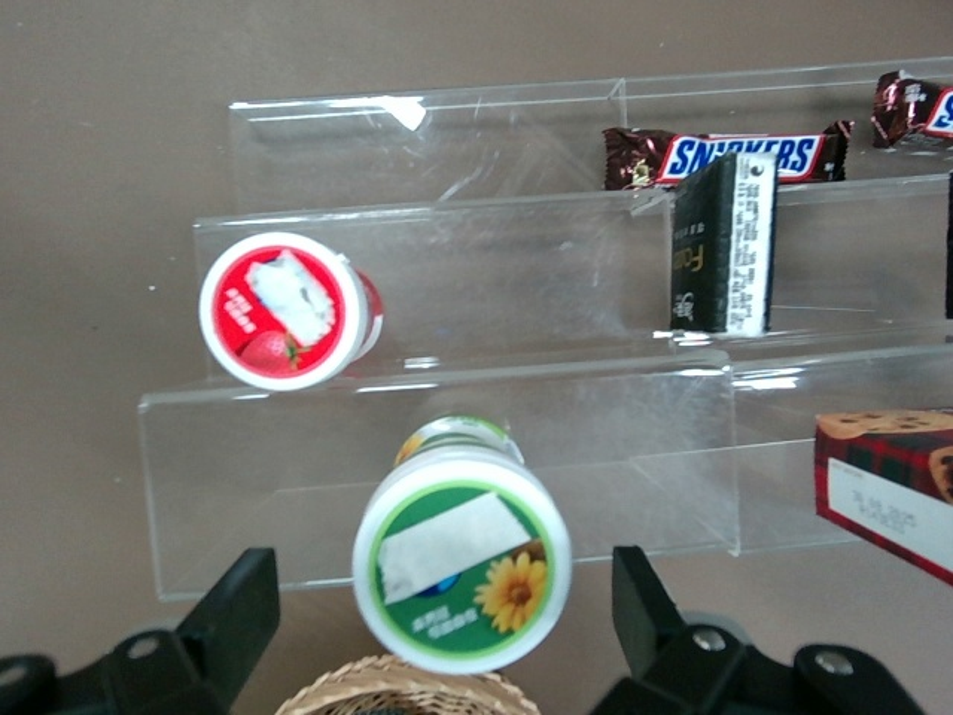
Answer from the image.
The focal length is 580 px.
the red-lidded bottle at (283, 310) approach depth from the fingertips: 4.7 cm
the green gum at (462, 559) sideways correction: Right 0.5 cm
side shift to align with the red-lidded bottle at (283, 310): Left 5.8 cm
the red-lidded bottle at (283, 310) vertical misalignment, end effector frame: Up 6.4 cm
